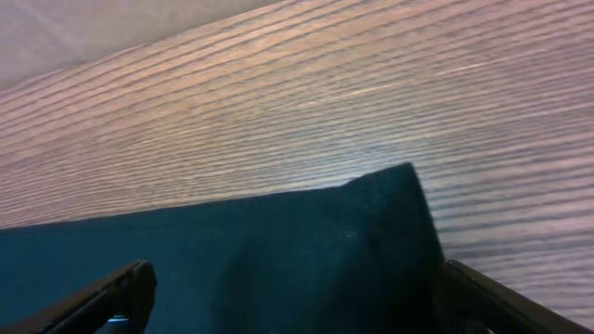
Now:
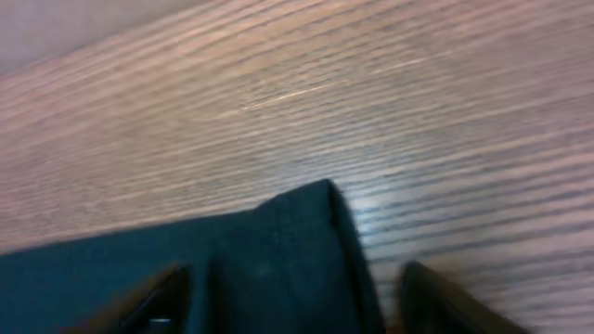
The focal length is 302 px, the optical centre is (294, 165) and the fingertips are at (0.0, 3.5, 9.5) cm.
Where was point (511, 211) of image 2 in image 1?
[558, 195]
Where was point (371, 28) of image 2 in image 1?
[435, 34]
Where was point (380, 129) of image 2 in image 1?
[444, 123]
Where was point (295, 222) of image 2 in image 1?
[385, 196]
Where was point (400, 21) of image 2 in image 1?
[462, 29]
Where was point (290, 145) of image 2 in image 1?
[365, 134]
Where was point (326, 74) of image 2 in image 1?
[395, 73]
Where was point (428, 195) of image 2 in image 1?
[486, 179]
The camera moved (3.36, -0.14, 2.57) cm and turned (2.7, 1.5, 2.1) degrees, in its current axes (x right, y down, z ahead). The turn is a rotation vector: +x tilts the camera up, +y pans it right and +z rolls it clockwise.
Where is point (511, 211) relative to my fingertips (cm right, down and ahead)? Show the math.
Match in image 1: (558, 195)
Lens distortion: small
Without the rotation = (558, 195) rotated by (-2.7, -1.5, -2.1) degrees = (547, 199)
Shift in x = 547 − 511 = 36 px
Pixels from centre = 547 − 294 = 253 px
Depth = (focal length × move right − pixels from centre × move ahead) / shift = (302 × 3.36 − 253 × 2.57) / 36 = (1014.72 − 650.21) / 36 = 364.51 / 36 = 10.1 cm
Right of the camera = (x − centre x) × depth / focal length = (511 − 294) × 10.1 / 302 = 7.3 cm
Down from the camera = (y − centre y) × depth / focal length = (211 − 165) × 10.1 / 302 = 1.5 cm
From the fingertips = (right, down, depth) − fingertips = (7.3, 1.5, 10.1) − (0.0, 3.5, 9.5) = (7.3, -2.0, 0.6) cm
Is that point where the fingertips would close? no
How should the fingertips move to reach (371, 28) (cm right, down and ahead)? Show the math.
Match in image 1: (435, 34)
Lens distortion: small
Without the rotation = (435, 34) rotated by (-2.7, -1.5, -2.1) degrees = (418, 47)
Shift in x = 418 − 371 = 47 px
Pixels from centre = 418 − 294 = 124 px
Depth = (focal length × move right − pixels from centre × move ahead) / shift = (302 × 3.36 − 124 × 2.57) / 47 = (1014.72 − 318.68) / 47 = 696.04 / 47 = 14.8 cm
Right of the camera = (x − centre x) × depth / focal length = (371 − 294) × 14.8 / 302 = 3.8 cm
Down from the camera = (y − centre y) × depth / focal length = (28 − 165) × 14.8 / 302 = -6.7 cm
From the fingertips = (right, down, depth) − fingertips = (3.8, -6.7, 14.8) − (0.0, 3.5, 9.5) = (3.8, -10.2, 5.3) cm
Is that point where the fingertips would close? no
